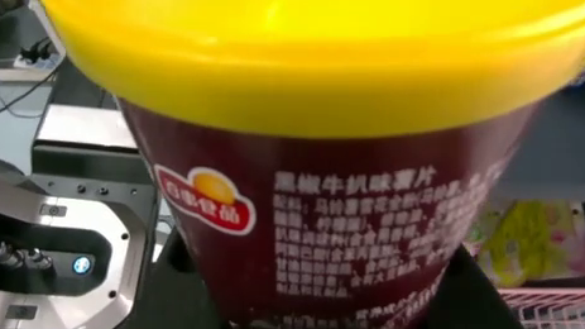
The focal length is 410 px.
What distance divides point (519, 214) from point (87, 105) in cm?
59.3

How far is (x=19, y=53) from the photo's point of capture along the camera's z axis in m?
1.539

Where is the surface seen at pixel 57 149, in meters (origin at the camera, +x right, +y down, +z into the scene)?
(-0.258, -0.016, 0.442)

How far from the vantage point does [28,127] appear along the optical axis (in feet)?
4.629

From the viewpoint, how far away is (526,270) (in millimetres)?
577

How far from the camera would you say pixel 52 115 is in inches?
18.03

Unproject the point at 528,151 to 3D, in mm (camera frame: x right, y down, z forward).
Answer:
(183, -10, 335)

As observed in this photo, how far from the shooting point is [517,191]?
0.329 meters

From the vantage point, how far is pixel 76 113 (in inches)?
18.24

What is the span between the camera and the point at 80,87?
48.2 centimetres

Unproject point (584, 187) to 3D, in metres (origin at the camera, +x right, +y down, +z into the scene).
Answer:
(0.219, 0.018, 0.327)

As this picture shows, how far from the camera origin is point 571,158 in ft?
1.100

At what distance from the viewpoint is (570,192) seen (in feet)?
1.089
